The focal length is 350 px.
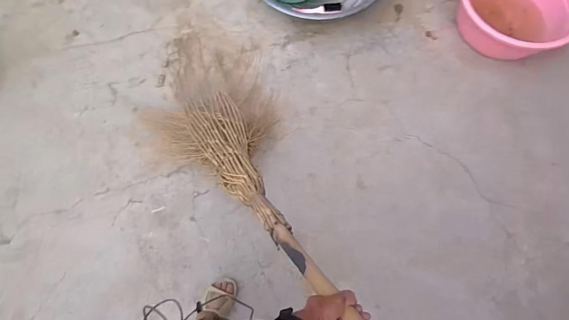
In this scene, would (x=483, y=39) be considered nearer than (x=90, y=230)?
No

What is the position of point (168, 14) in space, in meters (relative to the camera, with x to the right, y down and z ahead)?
(-0.519, -0.650, 1.525)

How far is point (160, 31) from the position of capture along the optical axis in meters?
1.49

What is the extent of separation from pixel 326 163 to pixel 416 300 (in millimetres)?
579

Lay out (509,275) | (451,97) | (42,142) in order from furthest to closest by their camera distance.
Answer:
1. (451,97)
2. (42,142)
3. (509,275)

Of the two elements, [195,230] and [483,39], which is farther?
[483,39]

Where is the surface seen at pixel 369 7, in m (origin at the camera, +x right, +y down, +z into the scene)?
(0.363, -0.659, 1.498)

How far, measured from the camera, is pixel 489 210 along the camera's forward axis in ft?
4.34

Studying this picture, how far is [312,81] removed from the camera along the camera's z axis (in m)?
1.43

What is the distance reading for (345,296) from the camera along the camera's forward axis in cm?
57.0

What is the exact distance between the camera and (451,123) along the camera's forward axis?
1367mm

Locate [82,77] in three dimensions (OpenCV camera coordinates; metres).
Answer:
(-0.851, -0.348, 1.430)

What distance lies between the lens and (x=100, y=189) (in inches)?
51.04

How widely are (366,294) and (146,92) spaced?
1148mm

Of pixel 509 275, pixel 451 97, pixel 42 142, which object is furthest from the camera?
pixel 451 97

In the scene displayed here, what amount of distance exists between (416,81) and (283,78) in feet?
1.87

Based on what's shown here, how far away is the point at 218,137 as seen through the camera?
1145 mm

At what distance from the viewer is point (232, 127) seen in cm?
119.9

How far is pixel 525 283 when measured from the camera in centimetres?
120.6

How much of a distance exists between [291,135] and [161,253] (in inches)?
25.91

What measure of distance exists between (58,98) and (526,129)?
6.252 feet

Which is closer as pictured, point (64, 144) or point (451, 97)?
point (64, 144)

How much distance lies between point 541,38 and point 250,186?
4.282ft
